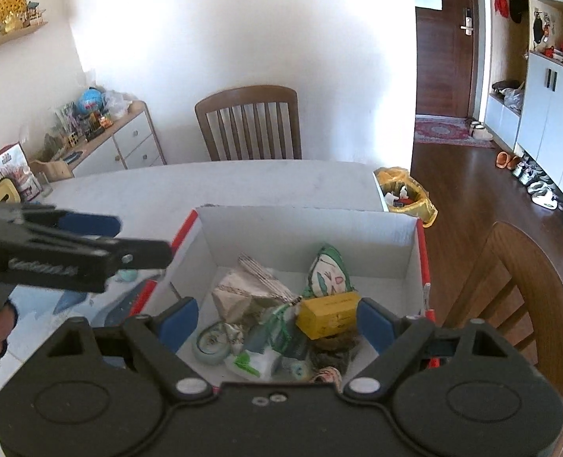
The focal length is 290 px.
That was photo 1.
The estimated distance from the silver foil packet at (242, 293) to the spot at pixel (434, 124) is 280 centimetres.
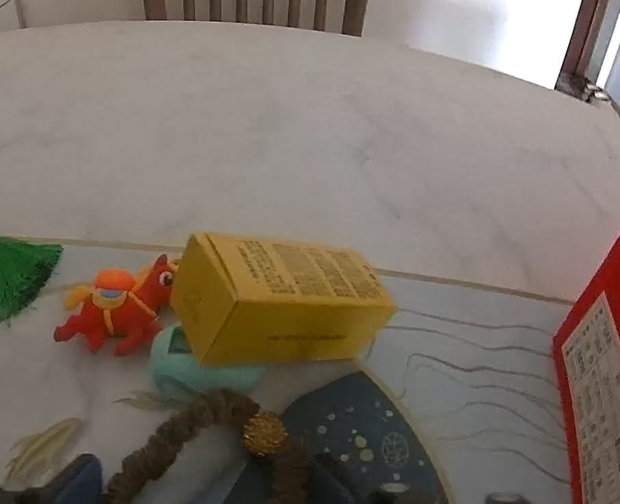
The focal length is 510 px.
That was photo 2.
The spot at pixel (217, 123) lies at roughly 31 centimetres from the camera.
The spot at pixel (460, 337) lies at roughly 21 centimetres from the camera.
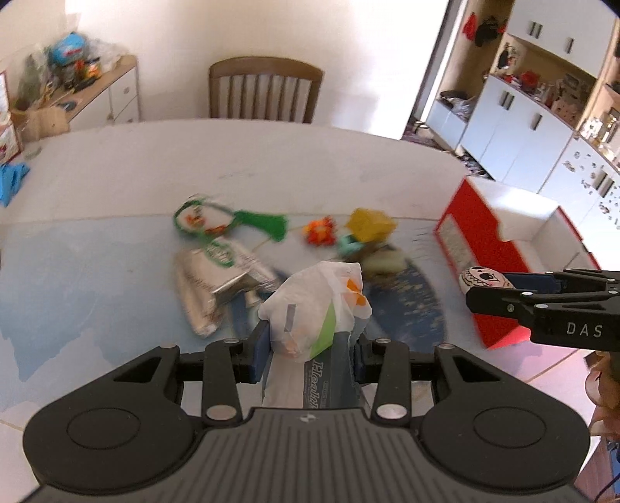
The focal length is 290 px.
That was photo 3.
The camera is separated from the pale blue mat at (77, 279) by 26 centimetres.
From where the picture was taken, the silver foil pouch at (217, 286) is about 25 centimetres away.
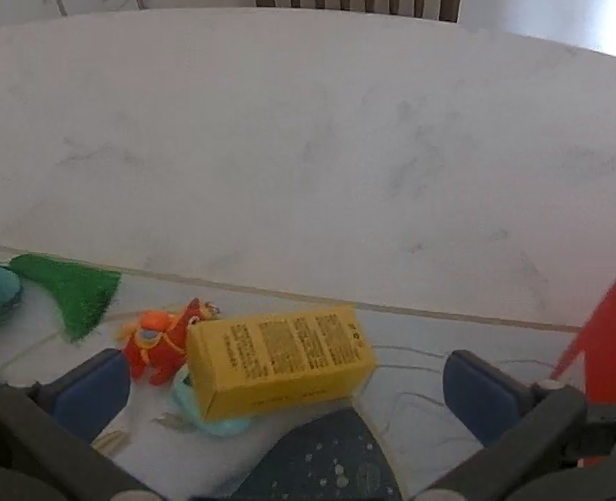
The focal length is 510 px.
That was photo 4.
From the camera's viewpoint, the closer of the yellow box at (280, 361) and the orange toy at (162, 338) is the yellow box.
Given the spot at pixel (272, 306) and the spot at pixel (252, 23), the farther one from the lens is the spot at pixel (252, 23).
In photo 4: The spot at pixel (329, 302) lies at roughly 26 centimetres from the camera.
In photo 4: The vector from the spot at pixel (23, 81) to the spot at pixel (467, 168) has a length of 40 centimetres.
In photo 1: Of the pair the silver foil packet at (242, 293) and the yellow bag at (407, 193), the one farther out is the yellow bag.
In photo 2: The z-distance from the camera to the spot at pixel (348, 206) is 26 centimetres.
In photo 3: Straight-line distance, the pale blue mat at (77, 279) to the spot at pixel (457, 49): 336 centimetres.
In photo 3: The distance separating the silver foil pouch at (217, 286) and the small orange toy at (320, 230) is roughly 15 centimetres.
